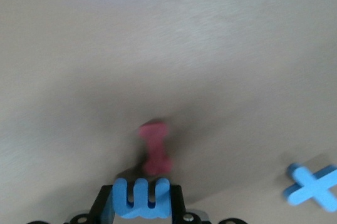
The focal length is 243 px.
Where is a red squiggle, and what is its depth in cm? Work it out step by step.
Location: (156, 149)
Edge pixels: (152, 122), (159, 174)
Size in the image = √((159 − 152)² + (174 − 122)²) = 52 px
Real size ≈ 3.3 cm
Depth = focal length × real size ÷ size in the image = 243 × 3.3 ÷ 52 = 15.4 cm
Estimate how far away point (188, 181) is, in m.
0.16
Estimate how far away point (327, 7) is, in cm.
14.0
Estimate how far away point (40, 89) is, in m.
0.15
